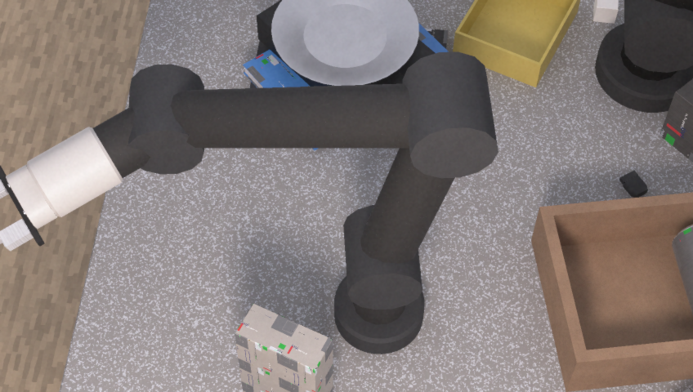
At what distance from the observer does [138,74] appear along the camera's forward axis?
131.2 cm

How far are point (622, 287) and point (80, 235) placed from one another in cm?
126.1

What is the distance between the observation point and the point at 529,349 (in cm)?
144.1

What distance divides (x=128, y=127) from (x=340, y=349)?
1.186 feet

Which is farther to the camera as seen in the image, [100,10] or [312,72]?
[100,10]

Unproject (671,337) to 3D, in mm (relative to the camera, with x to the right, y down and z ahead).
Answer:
(373, 163, 1448)

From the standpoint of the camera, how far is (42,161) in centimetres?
127.4

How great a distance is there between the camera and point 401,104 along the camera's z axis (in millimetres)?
1139

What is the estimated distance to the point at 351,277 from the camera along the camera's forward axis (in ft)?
4.324

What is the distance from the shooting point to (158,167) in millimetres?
1314

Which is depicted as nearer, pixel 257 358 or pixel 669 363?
pixel 257 358

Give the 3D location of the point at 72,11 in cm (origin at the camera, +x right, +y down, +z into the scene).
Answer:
(-59.6, -40.1, 273.9)

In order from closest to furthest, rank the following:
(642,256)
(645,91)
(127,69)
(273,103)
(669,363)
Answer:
1. (273,103)
2. (669,363)
3. (642,256)
4. (645,91)
5. (127,69)

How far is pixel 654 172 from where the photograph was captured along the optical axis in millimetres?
1578

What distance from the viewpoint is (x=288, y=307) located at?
1.469m

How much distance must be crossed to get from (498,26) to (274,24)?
1.046ft

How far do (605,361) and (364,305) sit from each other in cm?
26.7
